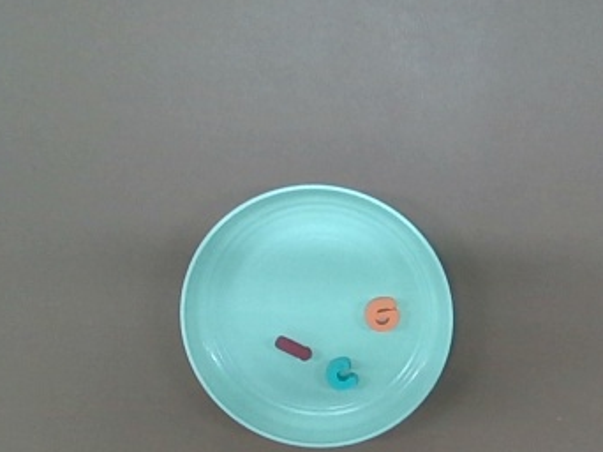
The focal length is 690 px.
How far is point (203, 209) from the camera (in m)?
0.504
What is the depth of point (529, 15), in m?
0.472
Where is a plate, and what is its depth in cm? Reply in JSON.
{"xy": [291, 269], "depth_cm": 50.8}
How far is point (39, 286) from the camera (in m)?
0.517
